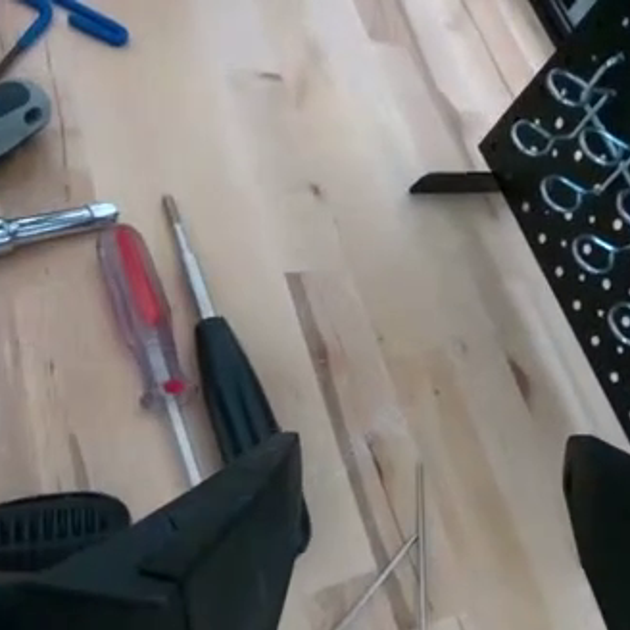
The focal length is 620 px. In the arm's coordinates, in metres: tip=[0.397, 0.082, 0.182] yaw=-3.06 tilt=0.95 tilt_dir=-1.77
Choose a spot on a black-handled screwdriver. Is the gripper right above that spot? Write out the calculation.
Black-handled screwdriver: pixel (231, 385)
Going straight down, the gripper lands at: (239, 607)
Offset right in the picture: about -0.019 m
Offset up in the picture: about 0.090 m
Picture right, in the arm's axes = (cos(yaw), sin(yaw)) = (cos(-3.06), sin(-3.06)) = (-0.997, -0.082)
Picture up, in the arm's axes = (-sin(yaw), cos(yaw)) = (0.082, -0.997)
Move = offset right * picture right + offset up * picture up = -0.019 * (-0.997, -0.082) + 0.090 * (0.082, -0.997) = (0.026, -0.088) m
Target = tip + move = (0.397, 0.082) + (0.026, -0.088) = (0.423, -0.006) m
Length of the move = sqrt(0.026^2 + (-0.088)^2) = 0.092 m
Lined up (within 0.02 m)? 0.092 >= 0.02, so no
